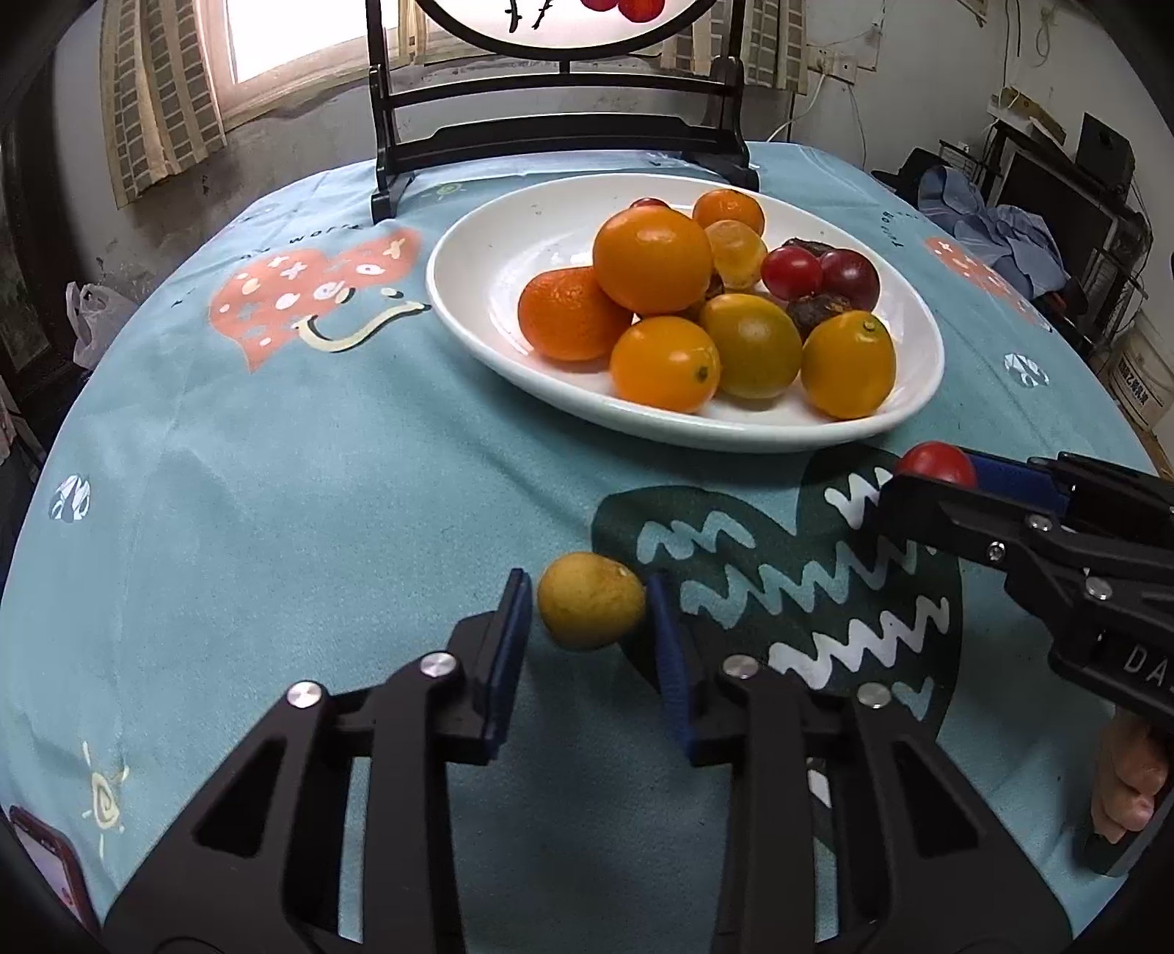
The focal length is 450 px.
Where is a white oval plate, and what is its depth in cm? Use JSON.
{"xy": [478, 250], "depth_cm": 21.8}
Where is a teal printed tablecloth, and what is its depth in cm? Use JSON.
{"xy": [293, 475], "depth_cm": 14.5}
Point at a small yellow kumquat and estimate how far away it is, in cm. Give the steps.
Location: (590, 601)
Edge pixels: (539, 610), (643, 587)
Apparent size = √((643 - 539)² + (610 - 587)²) = 107 px
Physical size ≈ 2.7 cm
Distance from the camera = focal length · physical size / apparent size = 450 · 2.7 / 107 = 11.4 cm
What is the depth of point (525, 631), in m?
0.105
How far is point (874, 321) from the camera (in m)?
0.127
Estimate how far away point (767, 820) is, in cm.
4.2
